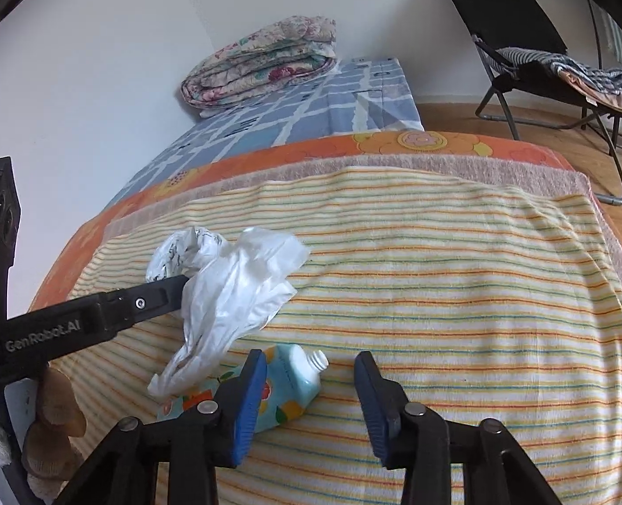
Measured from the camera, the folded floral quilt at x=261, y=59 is 37 in away.
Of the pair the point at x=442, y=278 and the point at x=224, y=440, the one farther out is the point at x=442, y=278.
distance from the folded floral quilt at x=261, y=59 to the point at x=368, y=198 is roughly 44 in
